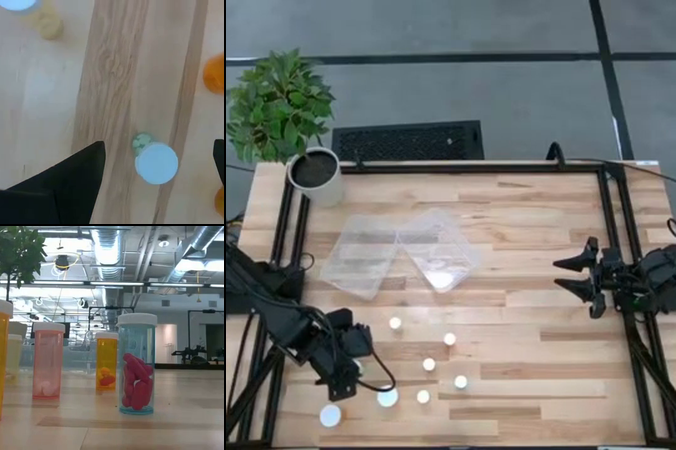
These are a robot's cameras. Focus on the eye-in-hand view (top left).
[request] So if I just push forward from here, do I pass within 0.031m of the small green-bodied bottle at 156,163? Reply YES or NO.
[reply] YES
